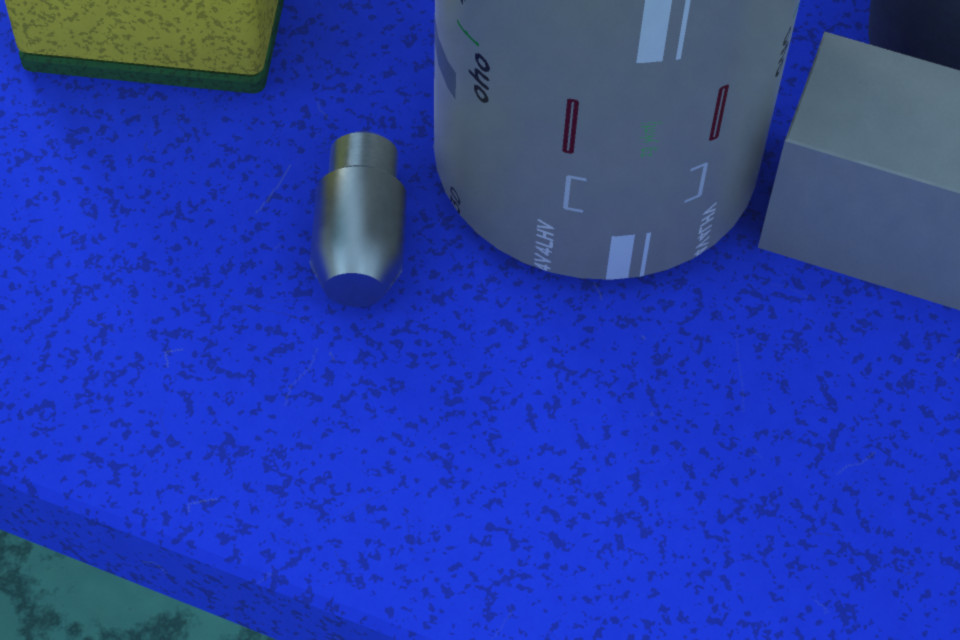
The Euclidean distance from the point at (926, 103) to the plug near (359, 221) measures 0.125 m.
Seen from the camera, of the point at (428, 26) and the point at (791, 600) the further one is the point at (428, 26).
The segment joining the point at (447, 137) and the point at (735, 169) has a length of 0.063 m.
